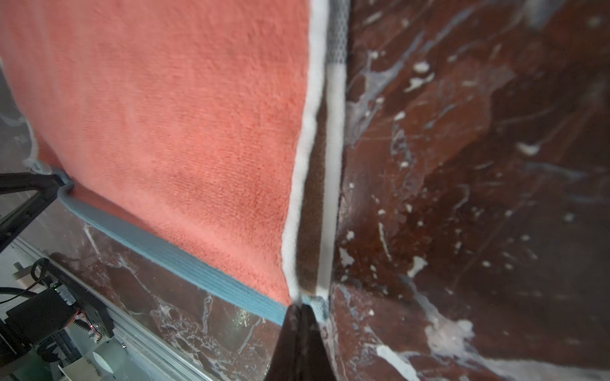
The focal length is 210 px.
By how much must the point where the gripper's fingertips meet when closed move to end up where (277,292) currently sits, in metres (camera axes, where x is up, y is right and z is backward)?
(-0.001, -0.010, -0.022)

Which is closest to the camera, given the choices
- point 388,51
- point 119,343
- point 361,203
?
point 388,51

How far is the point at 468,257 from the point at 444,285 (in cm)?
1.5

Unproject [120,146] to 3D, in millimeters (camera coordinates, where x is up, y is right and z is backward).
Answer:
(25, -104, -126)

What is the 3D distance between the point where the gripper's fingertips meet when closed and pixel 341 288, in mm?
26

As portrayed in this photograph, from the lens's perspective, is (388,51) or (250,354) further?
(250,354)

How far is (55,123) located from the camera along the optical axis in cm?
15.7

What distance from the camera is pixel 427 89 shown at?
63 millimetres

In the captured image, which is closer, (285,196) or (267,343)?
(285,196)

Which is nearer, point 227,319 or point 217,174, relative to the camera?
point 217,174

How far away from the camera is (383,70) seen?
0.066 meters

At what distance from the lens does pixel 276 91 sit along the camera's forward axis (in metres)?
0.077

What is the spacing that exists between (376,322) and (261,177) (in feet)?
0.279

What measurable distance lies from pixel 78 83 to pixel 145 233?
0.305 ft

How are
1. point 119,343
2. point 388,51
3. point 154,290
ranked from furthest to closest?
1. point 119,343
2. point 154,290
3. point 388,51

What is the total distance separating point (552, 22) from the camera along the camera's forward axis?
0.162 ft

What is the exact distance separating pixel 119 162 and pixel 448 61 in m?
0.169

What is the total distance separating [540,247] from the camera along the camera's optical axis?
0.066 m

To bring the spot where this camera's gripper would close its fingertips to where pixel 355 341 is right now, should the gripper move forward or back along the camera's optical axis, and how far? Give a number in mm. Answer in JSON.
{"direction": "forward", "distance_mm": 21}

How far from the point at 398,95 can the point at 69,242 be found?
0.410m

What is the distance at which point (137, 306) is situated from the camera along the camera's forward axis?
25.6 cm

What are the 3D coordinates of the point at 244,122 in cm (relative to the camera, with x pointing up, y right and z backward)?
(2.6, -2.1, -8.5)

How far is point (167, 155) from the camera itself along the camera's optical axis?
0.109 meters

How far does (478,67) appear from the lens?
57mm

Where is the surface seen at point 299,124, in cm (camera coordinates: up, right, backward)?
(2.3, 0.1, -7.9)

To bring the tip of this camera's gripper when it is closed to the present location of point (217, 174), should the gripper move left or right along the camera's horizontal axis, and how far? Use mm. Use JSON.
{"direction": "left", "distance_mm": 36}

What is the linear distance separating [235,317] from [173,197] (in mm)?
98
